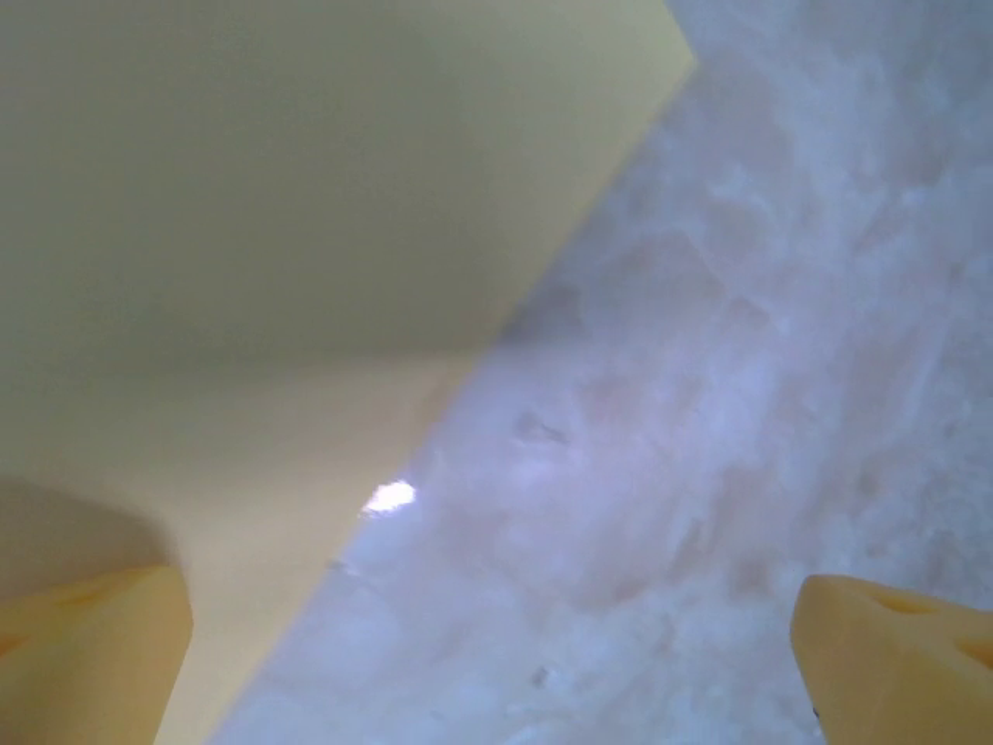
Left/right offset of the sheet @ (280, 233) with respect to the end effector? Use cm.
3.2cm to the left
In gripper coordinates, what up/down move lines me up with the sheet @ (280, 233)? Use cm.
5.1cm up
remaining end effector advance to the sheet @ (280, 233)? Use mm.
approximately 23mm
